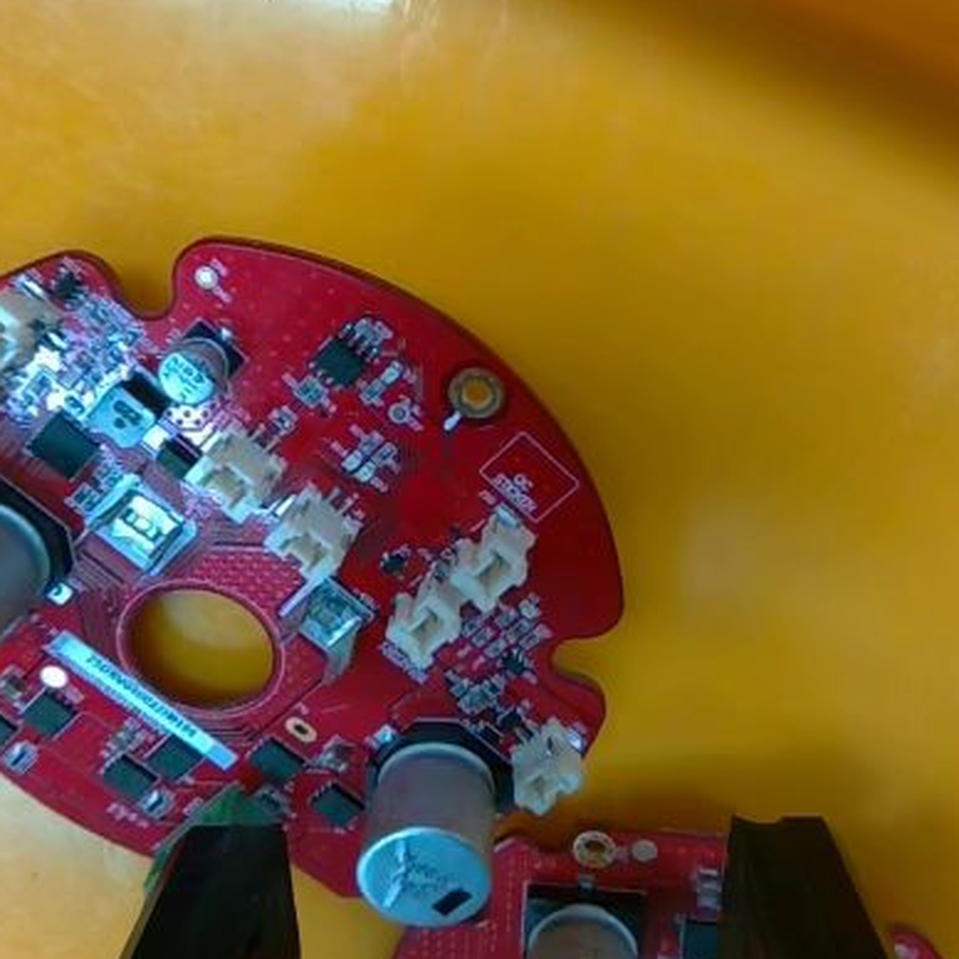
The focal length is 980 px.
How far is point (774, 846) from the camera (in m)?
0.10
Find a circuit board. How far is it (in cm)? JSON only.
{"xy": [391, 512], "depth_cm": 11.7}
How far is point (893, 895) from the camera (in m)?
0.15
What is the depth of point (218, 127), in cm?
11.1
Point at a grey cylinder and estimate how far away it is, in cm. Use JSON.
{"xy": [428, 826], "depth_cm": 11.6}
